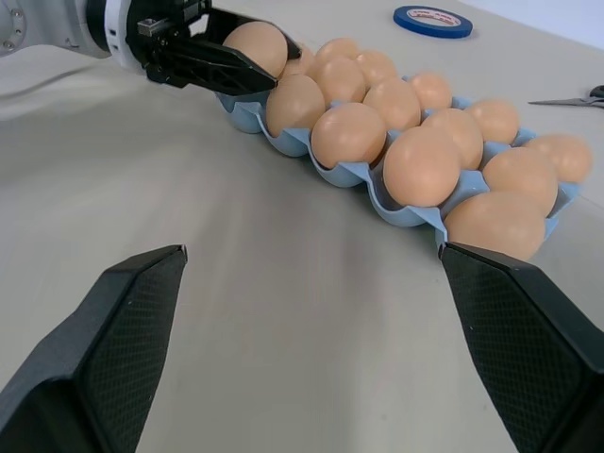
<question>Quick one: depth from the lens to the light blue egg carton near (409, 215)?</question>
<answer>~21.1 centimetres</answer>
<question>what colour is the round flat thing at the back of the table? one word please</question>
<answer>blue</answer>
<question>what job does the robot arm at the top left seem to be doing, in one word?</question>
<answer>grasping</answer>
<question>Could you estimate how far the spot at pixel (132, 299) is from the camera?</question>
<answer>~7.0 centimetres</answer>
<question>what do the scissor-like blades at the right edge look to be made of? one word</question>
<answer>metal</answer>
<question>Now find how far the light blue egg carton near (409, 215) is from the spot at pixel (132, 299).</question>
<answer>~17.1 centimetres</answer>
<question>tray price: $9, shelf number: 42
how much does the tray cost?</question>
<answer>the tray costs $9.</answer>
